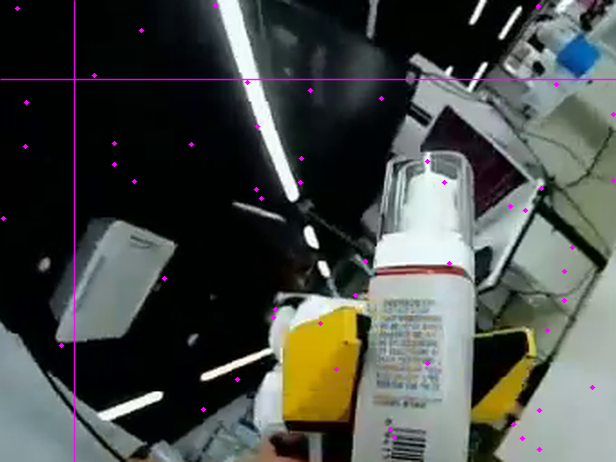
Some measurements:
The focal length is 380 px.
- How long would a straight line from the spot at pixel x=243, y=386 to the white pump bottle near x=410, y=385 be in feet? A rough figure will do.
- 20 feet.
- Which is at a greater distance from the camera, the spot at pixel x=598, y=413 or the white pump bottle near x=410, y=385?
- The spot at pixel x=598, y=413.
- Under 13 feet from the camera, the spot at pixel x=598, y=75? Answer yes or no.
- Yes.
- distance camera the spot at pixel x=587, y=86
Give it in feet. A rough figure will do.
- 7 feet.
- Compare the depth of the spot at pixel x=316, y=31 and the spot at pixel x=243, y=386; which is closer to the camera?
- The spot at pixel x=316, y=31.
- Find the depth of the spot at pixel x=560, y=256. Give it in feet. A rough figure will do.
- 6 feet.
